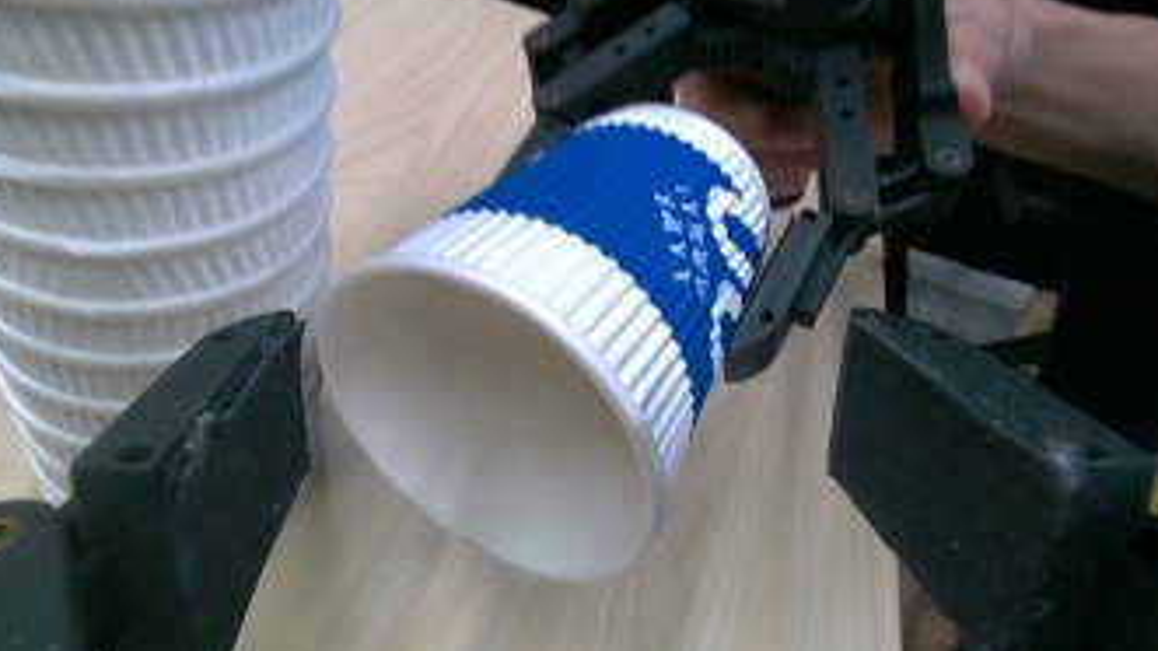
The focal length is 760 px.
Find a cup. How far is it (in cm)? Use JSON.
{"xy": [596, 267], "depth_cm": 12.6}
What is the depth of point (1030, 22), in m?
0.291
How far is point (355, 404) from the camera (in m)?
0.155
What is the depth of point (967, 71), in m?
0.210
